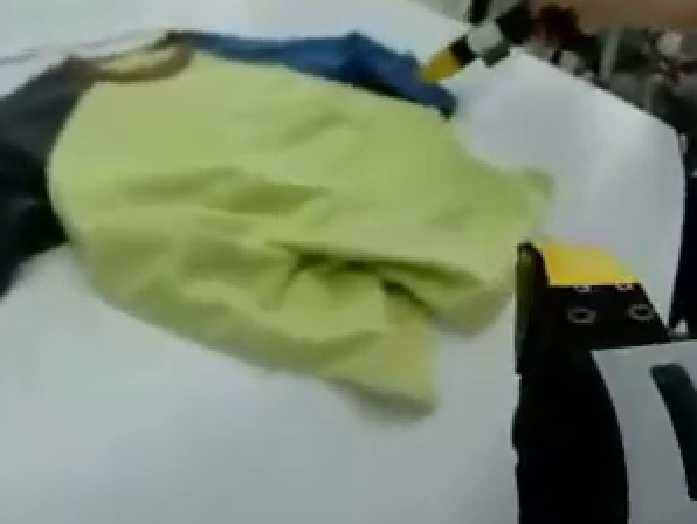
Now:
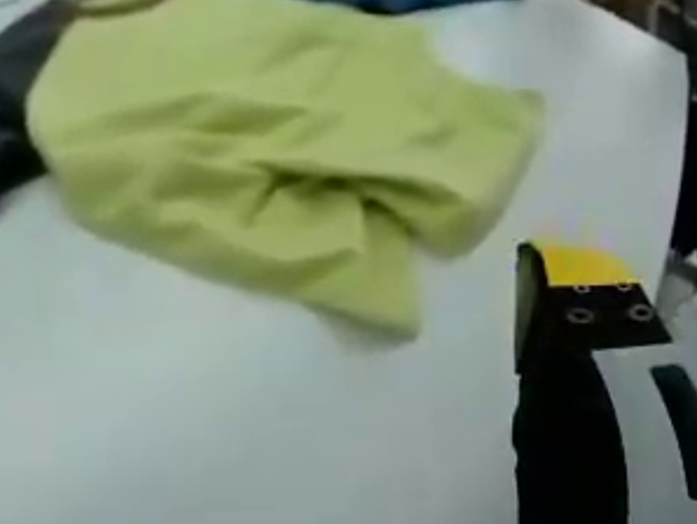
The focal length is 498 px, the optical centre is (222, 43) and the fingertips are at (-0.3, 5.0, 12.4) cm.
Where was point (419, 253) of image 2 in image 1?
[437, 332]
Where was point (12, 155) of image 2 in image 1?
[33, 221]
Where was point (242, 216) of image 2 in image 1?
[268, 297]
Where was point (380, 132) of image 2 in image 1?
[397, 213]
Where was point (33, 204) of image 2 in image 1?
[55, 274]
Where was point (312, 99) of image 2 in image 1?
[332, 179]
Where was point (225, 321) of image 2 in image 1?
[249, 395]
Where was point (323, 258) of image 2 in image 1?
[347, 339]
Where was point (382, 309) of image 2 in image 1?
[401, 385]
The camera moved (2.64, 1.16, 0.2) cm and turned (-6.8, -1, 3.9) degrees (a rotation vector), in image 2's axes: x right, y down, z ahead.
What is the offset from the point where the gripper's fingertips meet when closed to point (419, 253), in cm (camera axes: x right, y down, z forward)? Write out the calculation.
Match in image 1: (437, 332)
Lens distortion: too large to triangulate
Depth ≈ 24.5 cm
Right of the camera ≈ 11.0 cm
Down from the camera ≈ 11.8 cm
Offset = (right, down, depth) - fingertips = (11.0, 11.8, 24.5) - (-0.3, 5.0, 12.4) = (11.3, 6.8, 12.1) cm
Is that point where the fingertips would close? no
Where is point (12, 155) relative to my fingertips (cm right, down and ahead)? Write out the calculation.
Match in image 1: (33, 221)
Lens distortion: large, but it mostly cancels out here
With the camera's turn undone = (33, 221) rotated by (6.8, 1, -3.9) degrees = (59, 167)
Shift in x = 59 - 12 = 47 px
Pixels from centre = 59 - 222 = -163 px
Depth = (focal length × move right - pixels from centre × move ahead) / shift = (498 × 2.64 - (-163) × 0.2) / 47 = (1314.72 - (-32.6)) / 47 = 1347.32 / 47 = 28.7 cm
Right of the camera ≈ -13.2 cm
Down from the camera ≈ 7.0 cm
Offset = (right, down, depth) - fingertips = (-13.2, 7.0, 28.7) - (-0.3, 5.0, 12.4) = (-12.9, 2.0, 16.3) cm
Is that point where the fingertips would close? no
